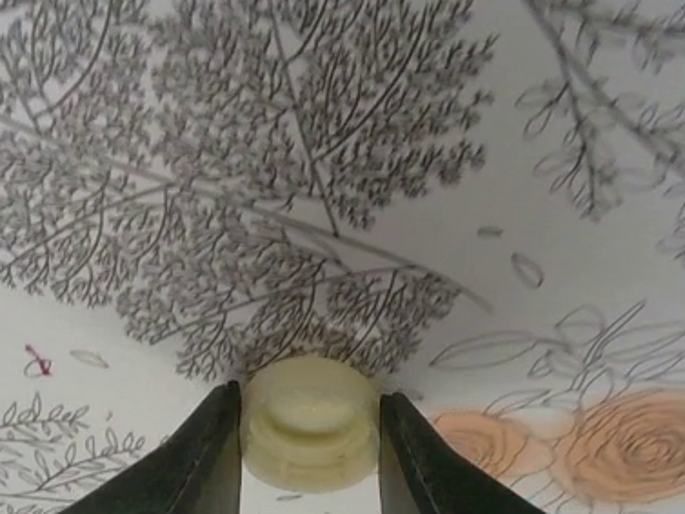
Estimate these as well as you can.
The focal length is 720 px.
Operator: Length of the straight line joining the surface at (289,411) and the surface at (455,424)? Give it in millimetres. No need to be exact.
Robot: ~37mm.
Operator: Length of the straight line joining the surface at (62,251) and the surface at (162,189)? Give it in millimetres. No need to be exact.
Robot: ~24mm.
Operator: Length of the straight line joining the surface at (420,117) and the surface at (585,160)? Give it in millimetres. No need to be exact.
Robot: ~28mm.
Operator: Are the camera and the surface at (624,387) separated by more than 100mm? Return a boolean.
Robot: True
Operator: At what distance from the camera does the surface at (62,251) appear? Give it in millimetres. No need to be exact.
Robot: ~129mm.
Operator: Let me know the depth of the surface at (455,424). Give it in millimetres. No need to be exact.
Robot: ~154mm.
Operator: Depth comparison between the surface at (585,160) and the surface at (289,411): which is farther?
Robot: The surface at (289,411).
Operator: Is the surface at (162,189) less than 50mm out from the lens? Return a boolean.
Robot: False
